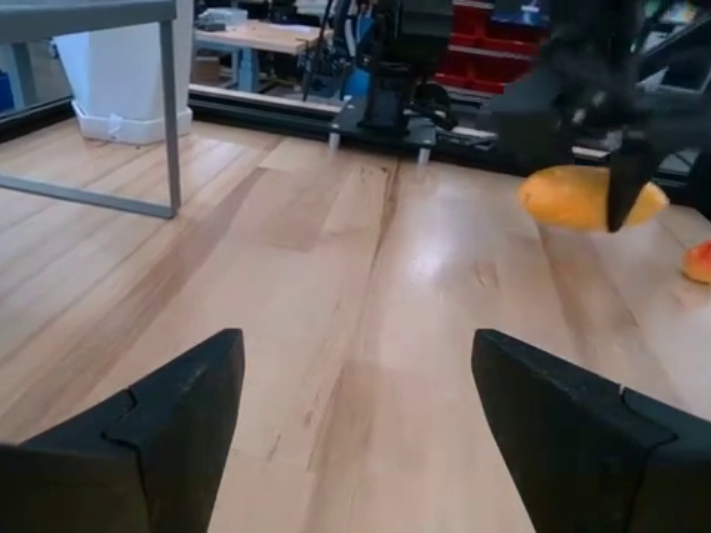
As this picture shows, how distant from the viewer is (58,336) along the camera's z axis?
0.240m

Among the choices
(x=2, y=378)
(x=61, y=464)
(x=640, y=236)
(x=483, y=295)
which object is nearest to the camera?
(x=61, y=464)

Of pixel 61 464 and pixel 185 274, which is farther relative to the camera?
pixel 185 274

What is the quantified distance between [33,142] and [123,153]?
0.301 feet

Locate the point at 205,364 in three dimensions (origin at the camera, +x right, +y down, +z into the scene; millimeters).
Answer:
(-27, 18, 84)

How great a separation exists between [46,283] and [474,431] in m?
0.257

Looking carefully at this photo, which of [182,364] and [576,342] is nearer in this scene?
[182,364]

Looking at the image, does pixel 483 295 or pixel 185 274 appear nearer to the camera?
pixel 185 274

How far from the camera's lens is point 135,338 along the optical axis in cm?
24.8

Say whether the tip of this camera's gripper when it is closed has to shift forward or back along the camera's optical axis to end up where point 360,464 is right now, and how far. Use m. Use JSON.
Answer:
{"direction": "forward", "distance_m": 0.096}

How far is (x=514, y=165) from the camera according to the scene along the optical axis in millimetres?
570

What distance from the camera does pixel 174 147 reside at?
13.46 inches

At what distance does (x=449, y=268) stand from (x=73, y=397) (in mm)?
259

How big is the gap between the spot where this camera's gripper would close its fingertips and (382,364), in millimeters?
157

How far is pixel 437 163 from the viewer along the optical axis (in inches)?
22.48

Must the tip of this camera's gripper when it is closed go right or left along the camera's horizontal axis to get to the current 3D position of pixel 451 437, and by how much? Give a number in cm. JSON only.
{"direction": "right", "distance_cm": 4.3}

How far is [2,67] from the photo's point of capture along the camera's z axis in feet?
9.006

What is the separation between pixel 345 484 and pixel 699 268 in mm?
351

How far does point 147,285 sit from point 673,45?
54.2 centimetres

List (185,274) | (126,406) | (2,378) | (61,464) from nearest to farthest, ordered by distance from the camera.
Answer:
(61,464), (126,406), (2,378), (185,274)

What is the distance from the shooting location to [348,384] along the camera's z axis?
0.807ft

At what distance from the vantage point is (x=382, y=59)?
526 millimetres

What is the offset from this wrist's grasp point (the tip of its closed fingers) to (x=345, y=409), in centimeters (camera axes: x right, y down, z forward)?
(-0.6, 4.9, 12.1)

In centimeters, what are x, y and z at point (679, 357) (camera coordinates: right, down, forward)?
(19.9, 5.6, 31.0)

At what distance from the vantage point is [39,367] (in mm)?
220

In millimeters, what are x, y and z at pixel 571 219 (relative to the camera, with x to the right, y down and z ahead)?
(163, -36, 379)

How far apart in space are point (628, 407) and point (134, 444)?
68 millimetres
